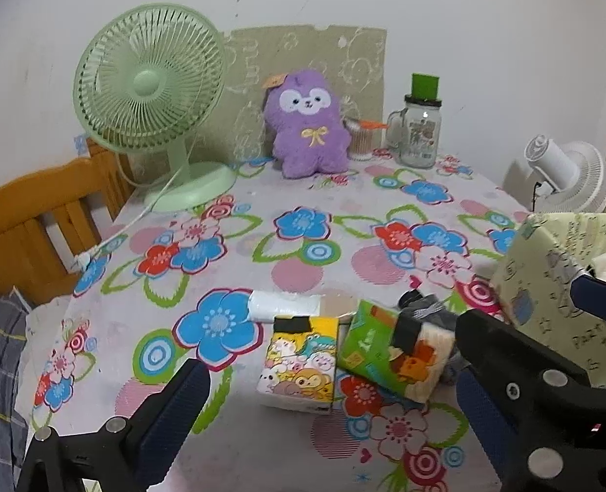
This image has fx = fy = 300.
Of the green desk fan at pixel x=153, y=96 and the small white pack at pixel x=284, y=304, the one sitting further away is the green desk fan.
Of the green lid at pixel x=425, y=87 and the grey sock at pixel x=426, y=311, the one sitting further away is the green lid.
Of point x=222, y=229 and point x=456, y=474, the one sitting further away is point x=222, y=229.
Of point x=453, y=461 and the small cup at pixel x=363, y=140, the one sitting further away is the small cup at pixel x=363, y=140.
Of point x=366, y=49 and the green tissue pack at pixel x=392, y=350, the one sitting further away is point x=366, y=49.
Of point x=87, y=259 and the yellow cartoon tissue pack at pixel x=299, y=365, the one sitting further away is point x=87, y=259.
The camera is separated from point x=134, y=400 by 7.7 inches.
